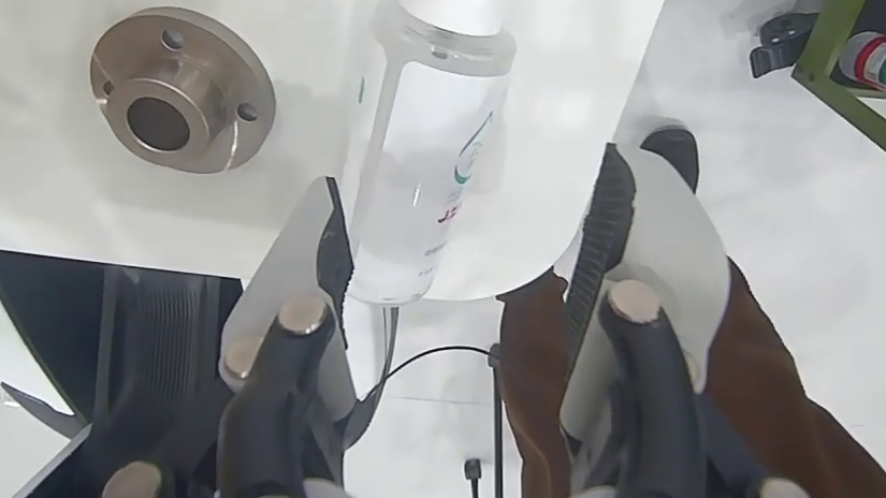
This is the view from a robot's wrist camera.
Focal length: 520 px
I'd like to know the width of the metal flange. Use m.
0.048
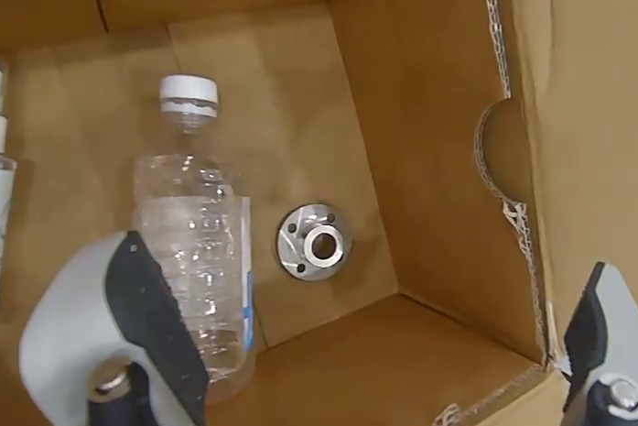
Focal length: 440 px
I'd like to know the width of the small metal flange. Use m.
0.051
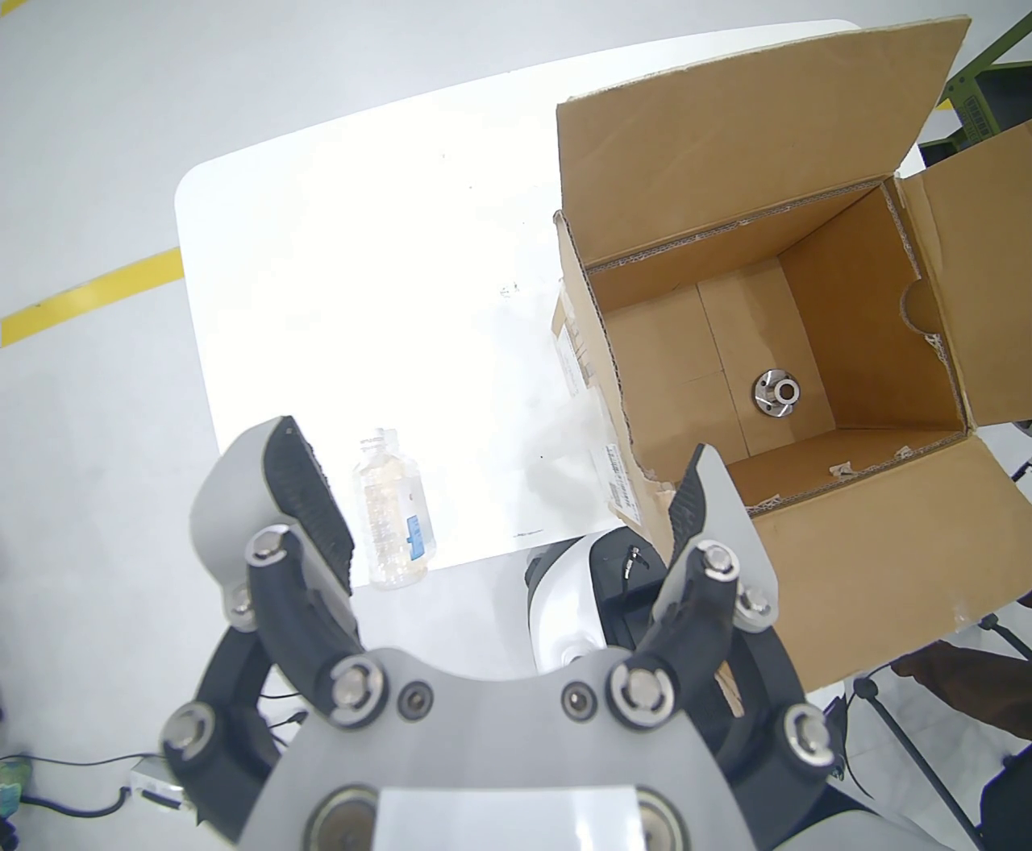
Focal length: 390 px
I'd like to know the width of the round metal flange. Use m.
0.052
